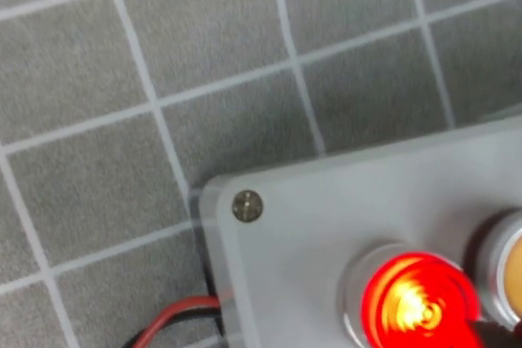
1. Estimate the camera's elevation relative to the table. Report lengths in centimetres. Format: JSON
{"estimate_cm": 20.0}
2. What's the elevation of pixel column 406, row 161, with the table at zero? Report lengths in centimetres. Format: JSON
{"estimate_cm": 6.7}
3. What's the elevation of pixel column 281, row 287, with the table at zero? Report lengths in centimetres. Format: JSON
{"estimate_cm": 6.6}
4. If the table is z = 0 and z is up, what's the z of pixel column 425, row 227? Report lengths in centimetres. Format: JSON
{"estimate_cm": 6.7}
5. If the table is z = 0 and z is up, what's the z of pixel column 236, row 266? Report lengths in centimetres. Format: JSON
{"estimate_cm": 6.4}
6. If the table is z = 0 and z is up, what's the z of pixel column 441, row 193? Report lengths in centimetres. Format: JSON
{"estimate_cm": 6.7}
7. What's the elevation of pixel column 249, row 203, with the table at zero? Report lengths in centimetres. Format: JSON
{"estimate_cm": 6.5}
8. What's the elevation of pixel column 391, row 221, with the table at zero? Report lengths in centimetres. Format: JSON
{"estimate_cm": 6.7}
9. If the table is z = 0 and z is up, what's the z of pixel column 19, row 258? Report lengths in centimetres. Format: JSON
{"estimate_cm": 0.0}
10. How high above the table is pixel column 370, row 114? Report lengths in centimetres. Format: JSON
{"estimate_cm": 0.0}
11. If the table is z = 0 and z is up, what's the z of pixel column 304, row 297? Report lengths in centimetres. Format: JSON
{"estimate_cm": 6.6}
